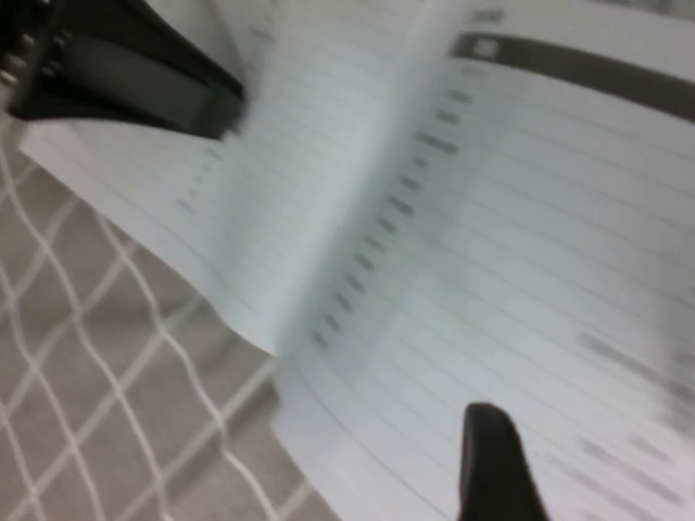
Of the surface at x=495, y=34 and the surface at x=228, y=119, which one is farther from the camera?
the surface at x=228, y=119

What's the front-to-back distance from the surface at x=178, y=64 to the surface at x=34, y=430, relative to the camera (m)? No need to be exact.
0.08 metres

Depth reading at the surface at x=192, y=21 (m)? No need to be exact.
0.27 metres

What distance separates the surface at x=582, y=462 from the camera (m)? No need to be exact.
0.16 metres

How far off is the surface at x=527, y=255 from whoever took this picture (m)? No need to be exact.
0.17 metres

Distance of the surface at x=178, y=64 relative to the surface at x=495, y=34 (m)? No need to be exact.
0.11 metres

